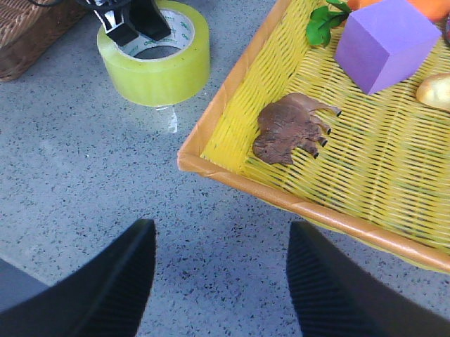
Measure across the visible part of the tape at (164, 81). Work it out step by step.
True size ≈ 10.7 cm
Edges: (110, 78), (208, 33)
Apparent size = √((208 - 110)² + (78 - 33)²) = 108 px
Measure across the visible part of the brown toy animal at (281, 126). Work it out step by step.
True size ≈ 6.1 cm
Edges: (258, 117), (324, 143)
Apparent size = √((324 - 258)² + (143 - 117)²) = 71 px
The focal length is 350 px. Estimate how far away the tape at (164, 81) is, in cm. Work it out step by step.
Distance = focal length · true size / apparent size = 350 · 10.7 / 108 = 34.7 cm
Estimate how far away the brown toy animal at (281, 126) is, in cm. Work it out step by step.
Distance = focal length · true size / apparent size = 350 · 6.1 / 71 = 30.1 cm
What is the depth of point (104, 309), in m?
0.069
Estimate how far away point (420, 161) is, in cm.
30.2
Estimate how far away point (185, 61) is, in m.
0.333
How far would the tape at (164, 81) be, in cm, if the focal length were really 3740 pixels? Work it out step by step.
Distance = focal length · true size / apparent size = 3740 · 10.7 / 108 = 370.5 cm
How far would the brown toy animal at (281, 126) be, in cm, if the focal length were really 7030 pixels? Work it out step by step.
Distance = focal length · true size / apparent size = 7030 · 6.1 / 71 = 604.0 cm
